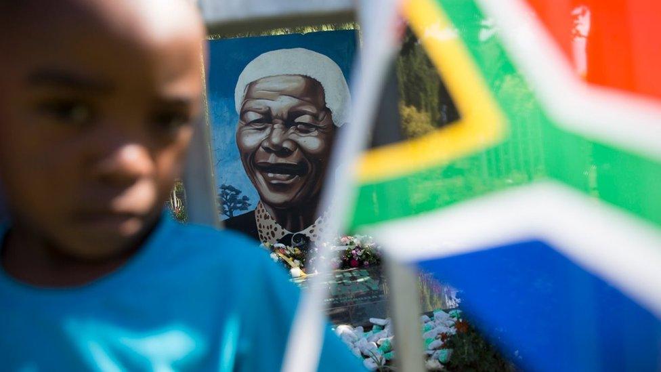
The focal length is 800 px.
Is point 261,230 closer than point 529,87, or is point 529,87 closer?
point 529,87

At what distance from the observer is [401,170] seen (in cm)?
115

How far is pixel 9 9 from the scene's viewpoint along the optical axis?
90 cm

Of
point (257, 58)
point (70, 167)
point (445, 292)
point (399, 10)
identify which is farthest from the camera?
point (257, 58)

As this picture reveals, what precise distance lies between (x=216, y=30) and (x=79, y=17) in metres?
0.38

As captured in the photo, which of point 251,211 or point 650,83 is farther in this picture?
point 251,211

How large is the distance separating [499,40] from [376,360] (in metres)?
3.58

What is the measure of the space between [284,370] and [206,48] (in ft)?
1.52

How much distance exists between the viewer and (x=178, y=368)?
38.5 inches

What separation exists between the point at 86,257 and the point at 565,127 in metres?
0.65

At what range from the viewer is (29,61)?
896 millimetres

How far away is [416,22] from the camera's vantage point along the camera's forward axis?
3.73 feet

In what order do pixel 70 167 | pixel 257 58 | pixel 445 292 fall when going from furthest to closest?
pixel 257 58 → pixel 445 292 → pixel 70 167

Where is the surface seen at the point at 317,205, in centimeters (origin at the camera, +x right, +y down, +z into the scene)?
(-14, 20, 831)

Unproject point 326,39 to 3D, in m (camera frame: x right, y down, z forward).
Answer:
(-0.04, -1.45, 7.94)

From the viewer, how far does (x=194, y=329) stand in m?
1.00

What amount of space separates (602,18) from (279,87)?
706 centimetres

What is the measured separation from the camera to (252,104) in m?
8.07

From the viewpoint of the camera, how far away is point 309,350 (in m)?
0.96

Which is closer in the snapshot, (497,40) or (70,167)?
(70,167)

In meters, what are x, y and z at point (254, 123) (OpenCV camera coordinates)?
(-0.76, -0.63, 8.11)

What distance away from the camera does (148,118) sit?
94 centimetres

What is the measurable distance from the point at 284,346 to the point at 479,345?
3.49 meters
